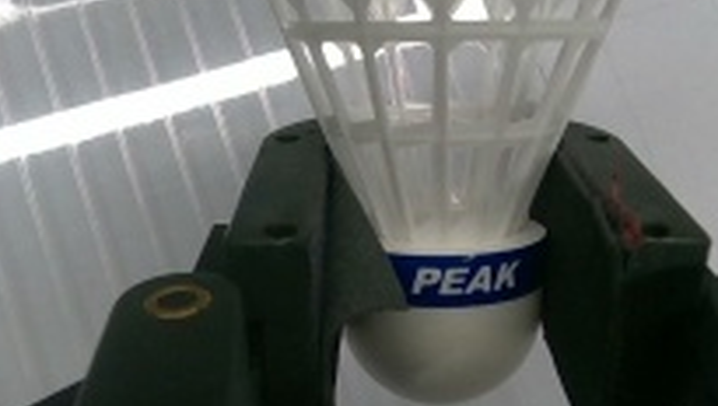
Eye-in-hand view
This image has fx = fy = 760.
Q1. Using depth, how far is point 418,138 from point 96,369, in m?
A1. approx 0.042 meters

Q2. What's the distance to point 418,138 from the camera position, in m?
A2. Looks like 0.086 meters.

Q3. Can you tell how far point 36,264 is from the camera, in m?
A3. The camera is 0.156 meters from point 36,264.

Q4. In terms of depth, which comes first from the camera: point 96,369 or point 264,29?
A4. Point 96,369 is closer.

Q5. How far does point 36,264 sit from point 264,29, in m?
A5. I'd say 0.068 meters.

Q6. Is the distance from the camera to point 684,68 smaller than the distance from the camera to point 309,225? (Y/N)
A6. N.

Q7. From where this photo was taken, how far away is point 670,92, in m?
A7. Approximately 0.170 meters.

